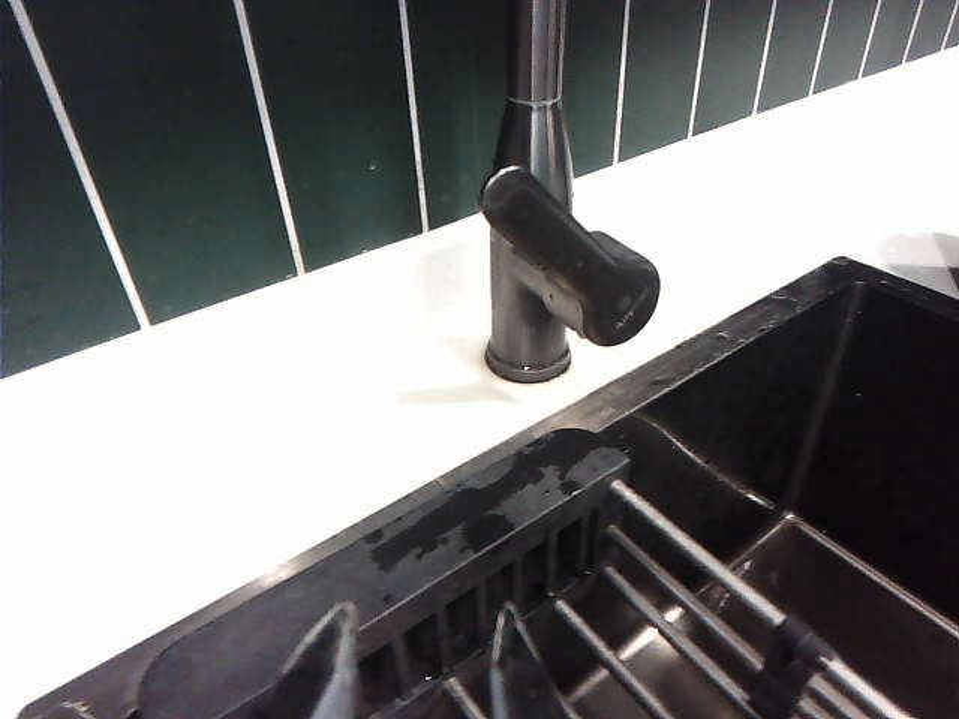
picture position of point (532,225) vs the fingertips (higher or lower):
Higher.
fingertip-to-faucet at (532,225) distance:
170 millimeters.
